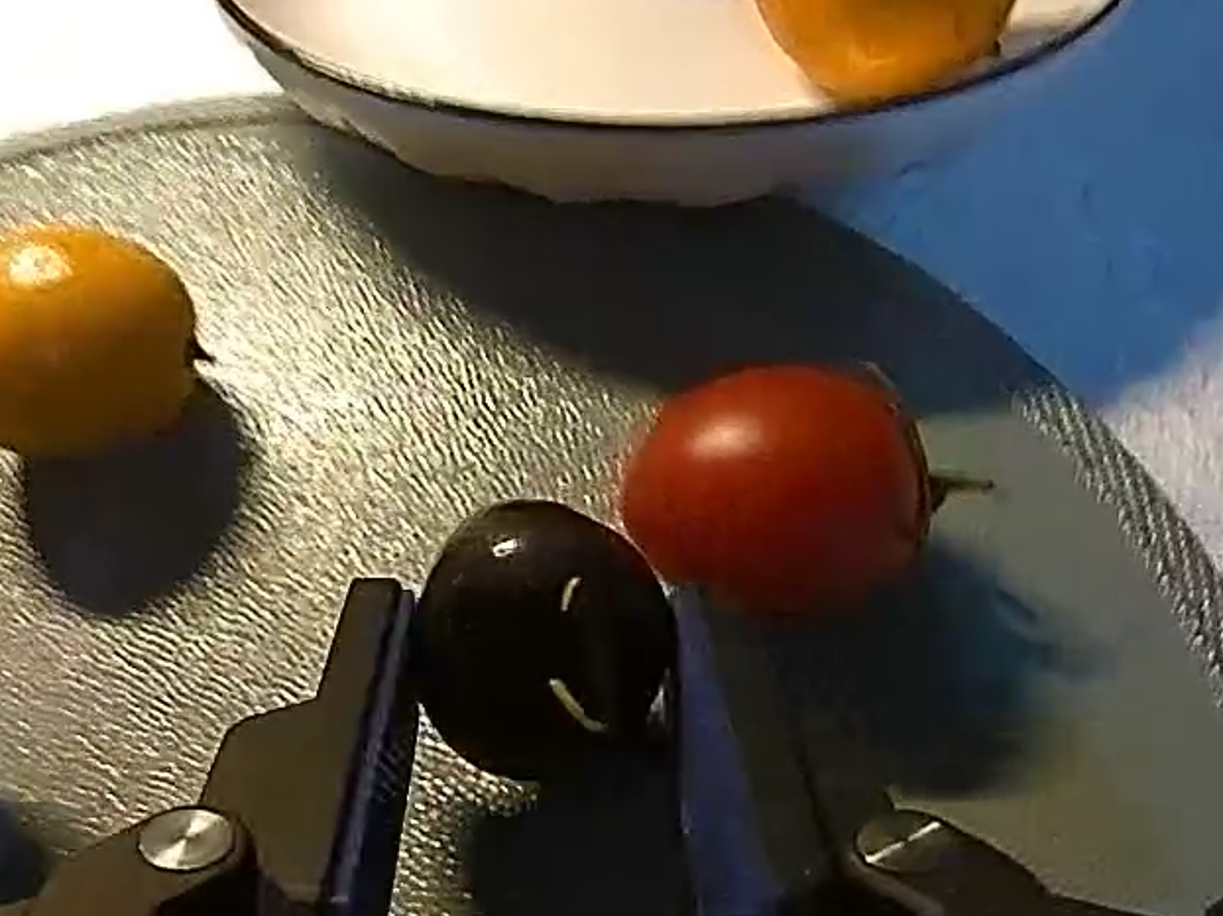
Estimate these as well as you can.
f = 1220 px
The real-world width of the red tomato seen at [775, 486] is close to 0.034 meters.
